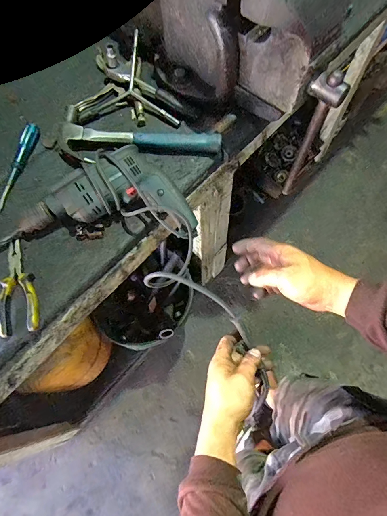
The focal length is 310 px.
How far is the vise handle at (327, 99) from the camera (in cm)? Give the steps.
Endpoints: (347, 83), (282, 193)
Physical size ≈ 27.5 cm
Apparent size = √((347 - 282)² + (193 - 83)²) = 128 px
Distance = focal length · physical size / apparent size = 310 · 27.5 / 128 = 66.6 cm
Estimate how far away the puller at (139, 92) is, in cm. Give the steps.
Endpoints: (66, 112), (186, 111)
Physical size ≈ 25.7 cm
Apparent size = √((186 - 66)² + (112 - 111)²) = 120 px
Distance = focal length · physical size / apparent size = 310 · 25.7 / 120 = 66.4 cm
